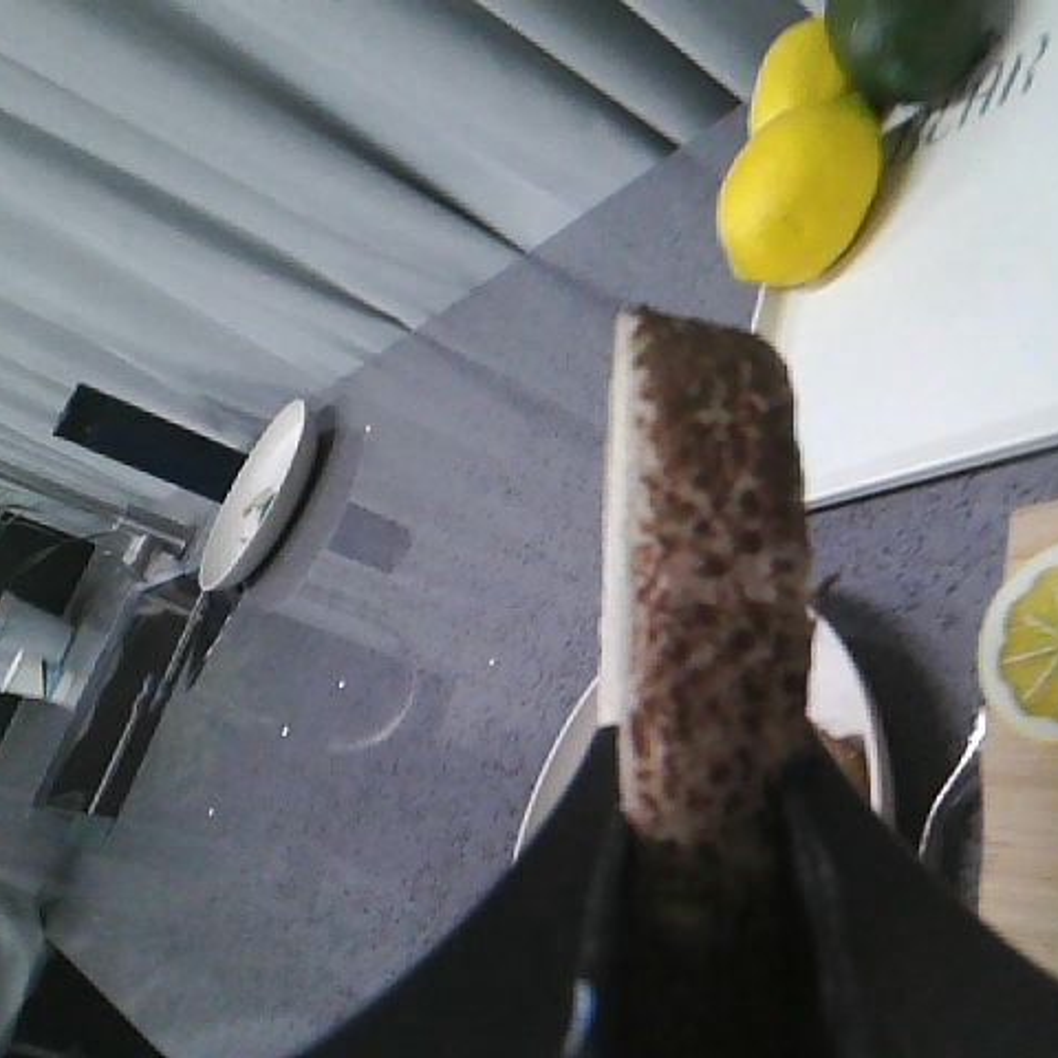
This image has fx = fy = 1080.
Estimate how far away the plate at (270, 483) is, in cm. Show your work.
True size ≈ 19.4 cm
Opposite edges: (217, 588), (306, 411)
Size in the image = sqrt((306 - 217)^2 + (588 - 411)^2) = 198 px
Depth = focal length * true size / size in the image = 1080 * 19.4 / 198 = 105.8 cm
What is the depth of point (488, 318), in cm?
85.8
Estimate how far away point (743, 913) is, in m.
0.10
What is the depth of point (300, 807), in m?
0.71
